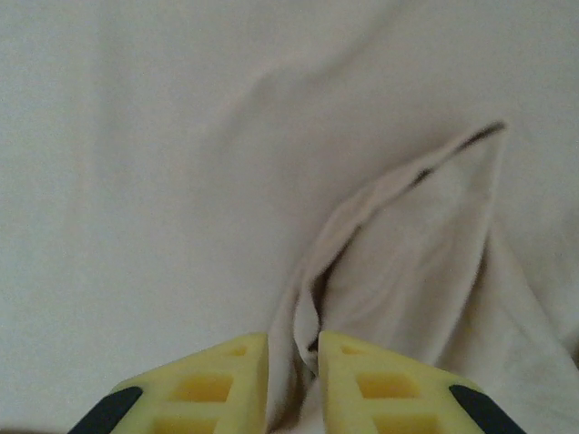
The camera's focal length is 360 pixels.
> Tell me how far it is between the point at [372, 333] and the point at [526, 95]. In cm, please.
9.4 cm.
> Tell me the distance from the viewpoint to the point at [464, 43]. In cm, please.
10.6 cm.
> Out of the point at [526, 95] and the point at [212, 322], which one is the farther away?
The point at [212, 322].
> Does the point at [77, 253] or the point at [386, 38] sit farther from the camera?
The point at [77, 253].
